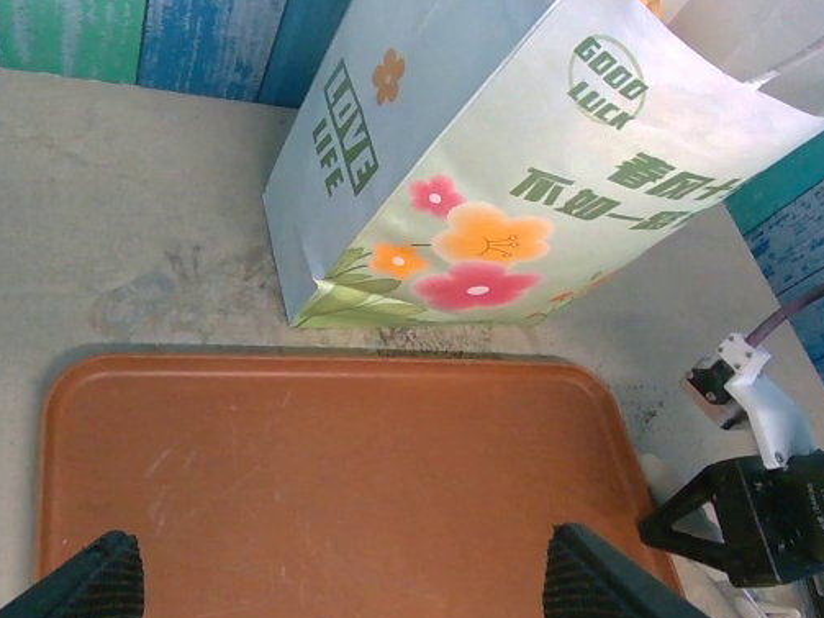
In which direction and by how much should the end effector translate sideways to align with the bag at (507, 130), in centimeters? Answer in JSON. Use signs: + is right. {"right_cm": 6.4}
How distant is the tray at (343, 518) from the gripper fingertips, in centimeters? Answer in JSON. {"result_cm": 27.2}
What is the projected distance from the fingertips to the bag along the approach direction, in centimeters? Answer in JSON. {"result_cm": 19.1}
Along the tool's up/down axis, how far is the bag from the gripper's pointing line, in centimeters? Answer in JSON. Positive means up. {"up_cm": 3.2}
